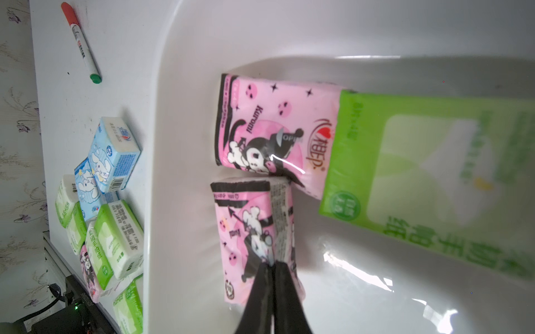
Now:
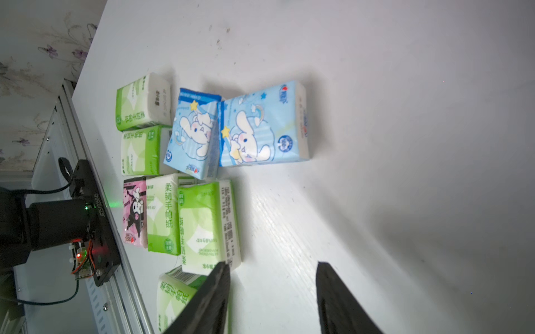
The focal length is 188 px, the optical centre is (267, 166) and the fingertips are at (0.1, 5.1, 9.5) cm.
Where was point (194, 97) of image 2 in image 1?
[78, 167]
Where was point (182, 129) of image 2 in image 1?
[81, 190]
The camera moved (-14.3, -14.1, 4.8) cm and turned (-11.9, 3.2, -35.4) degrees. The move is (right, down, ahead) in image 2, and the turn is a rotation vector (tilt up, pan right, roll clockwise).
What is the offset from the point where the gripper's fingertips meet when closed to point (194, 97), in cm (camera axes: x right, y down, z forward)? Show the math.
In image 1: (78, 167)
Lens distortion: small
Corrected for the turn = (78, 167) rotated by (11.9, -3.2, 35.4) degrees = (90, -3)
Disparity in x = 90 − 194 = -104 px
Pixels from centre = 90 − 267 = -177 px
Depth = (focal length × move right − pixels from centre × move ahead) ÷ disparity = (188 × (-14.3) − (-177) × 4.8) ÷ (-104) = (-2688.4 − (-849.6)) ÷ (-104) = -1838.8 ÷ (-104) = 17.7 cm
Right of the camera ≈ -6.9 cm
Down from the camera ≈ -6.0 cm
Offset = (right, down, depth) − fingertips = (-6.9, -6.0, 17.7) − (0.1, 5.1, 9.5) = (-7.0, -11.1, 8.2) cm
Would the fingertips close on that exact spot? no
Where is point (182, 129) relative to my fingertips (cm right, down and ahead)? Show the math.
In image 1: (81, 190)
Lens distortion: small
Corrected for the turn = (81, 190) rotated by (11.9, -3.2, 35.4) degrees = (83, 24)
Disparity in y = 24 − 129 = -105 px
Pixels from centre = 24 − 166 = -142 px
Depth = (focal length × move down − pixels from centre × move ahead) ÷ disparity = (188 × (-14.1) − (-142) × 4.8) ÷ (-105) = (-2650.8 − (-681.6)) ÷ (-105) = -1969.2 ÷ (-105) = 18.8 cm
Right of the camera ≈ -8.5 cm
Down from the camera ≈ -3.4 cm
Offset = (right, down, depth) − fingertips = (-8.5, -3.4, 18.8) − (0.1, 5.1, 9.5) = (-8.6, -8.5, 9.3) cm
Would the fingertips close on that exact spot? no
